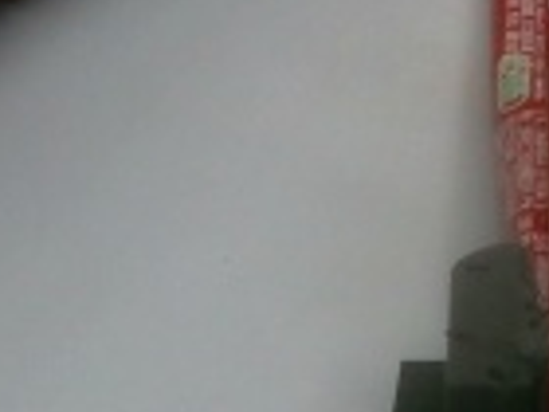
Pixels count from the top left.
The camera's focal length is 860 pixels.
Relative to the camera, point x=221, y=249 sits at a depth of 0.134 m.
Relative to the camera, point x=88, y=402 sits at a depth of 0.124 m.
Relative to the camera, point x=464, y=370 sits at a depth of 0.076 m.
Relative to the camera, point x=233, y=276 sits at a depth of 0.131 m.
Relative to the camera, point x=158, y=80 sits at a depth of 0.154 m.
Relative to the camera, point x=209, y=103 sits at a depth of 0.149 m.
